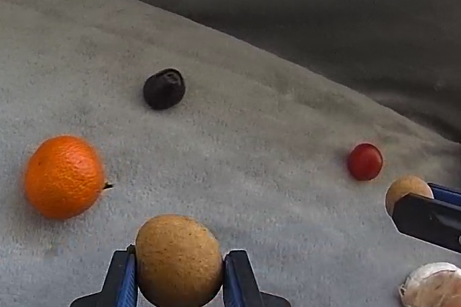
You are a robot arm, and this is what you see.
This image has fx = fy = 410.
Prompt: In a camera coordinate system whose z axis points into the scene, would the smaller red tomato seen at (x=364, y=161) sit at a lower z than the round tan-brown speckled fruit seen at (x=179, y=263)?
Response: no

Prompt: Slicing the image top to bottom at a point between the whole orange mandarin seen at (x=63, y=175) and the smaller red tomato seen at (x=364, y=161), would the whole orange mandarin seen at (x=63, y=175) be in the left or right half?
Response: left

Prompt: If a vertical crop line were drawn between the smaller red tomato seen at (x=364, y=161) and the peeled mandarin segment, which side, right or left, should you keep to retain the smaller red tomato seen at (x=364, y=161)?
Response: left

Prompt: Which direction of camera yaw, left or right, would bring the whole orange mandarin seen at (x=63, y=175) closer to the middle of the image?
Response: left

Prompt: Where should a robot be, right or left of the peeled mandarin segment, to pull it away from the side edge of the picture it's nearest?
Response: left

